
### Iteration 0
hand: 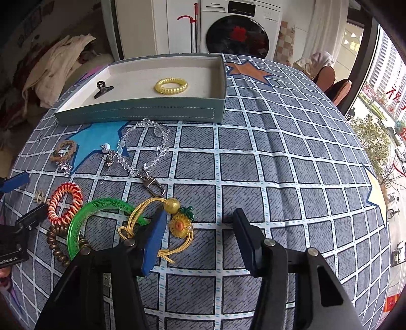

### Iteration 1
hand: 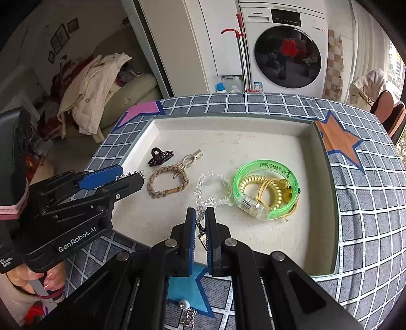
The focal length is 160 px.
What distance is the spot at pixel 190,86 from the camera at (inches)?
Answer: 35.9 inches
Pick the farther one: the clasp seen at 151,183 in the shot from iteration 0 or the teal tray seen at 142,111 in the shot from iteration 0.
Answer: the teal tray
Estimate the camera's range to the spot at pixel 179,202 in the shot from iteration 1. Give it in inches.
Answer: 7.7 inches
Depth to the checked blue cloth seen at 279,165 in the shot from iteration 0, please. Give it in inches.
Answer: 6.1 inches
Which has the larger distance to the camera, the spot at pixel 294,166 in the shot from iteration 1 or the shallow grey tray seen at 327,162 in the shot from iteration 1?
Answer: the spot at pixel 294,166 in the shot from iteration 1
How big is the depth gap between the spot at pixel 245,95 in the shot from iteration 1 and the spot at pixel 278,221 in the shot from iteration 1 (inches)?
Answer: 6.3 inches
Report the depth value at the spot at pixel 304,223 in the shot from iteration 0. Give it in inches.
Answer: 4.7 inches
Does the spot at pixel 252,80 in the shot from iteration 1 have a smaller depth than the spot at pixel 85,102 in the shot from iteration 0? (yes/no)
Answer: no
